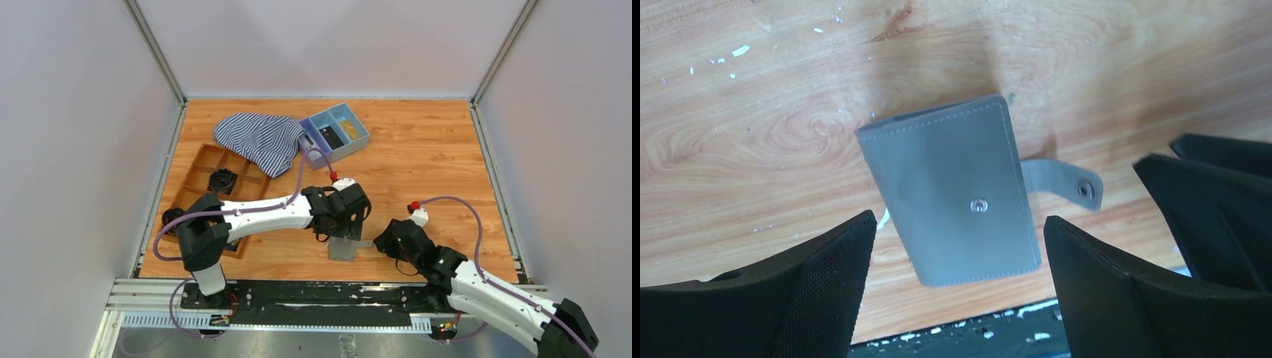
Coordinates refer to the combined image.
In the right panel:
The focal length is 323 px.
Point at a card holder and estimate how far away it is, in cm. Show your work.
Location: (950, 194)
Endpoints: (886, 212), (1079, 168)
Size in the image = sqrt((1079 - 886)^2 + (212 - 168)^2) = 198 px
Real size: about 11.0 cm
Depth = focal length * real size / size in the image = 323 * 11.0 / 198 = 17.9 cm
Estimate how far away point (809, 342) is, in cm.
8.7
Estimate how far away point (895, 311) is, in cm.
23.7
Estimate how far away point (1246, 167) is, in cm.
15.8
